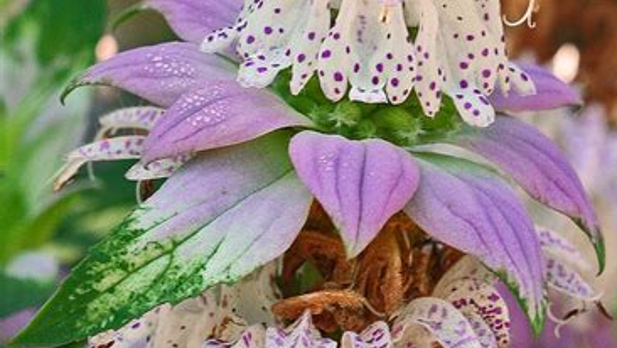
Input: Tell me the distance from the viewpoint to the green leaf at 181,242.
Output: 20.8 cm
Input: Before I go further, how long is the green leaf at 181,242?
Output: 2.5 cm
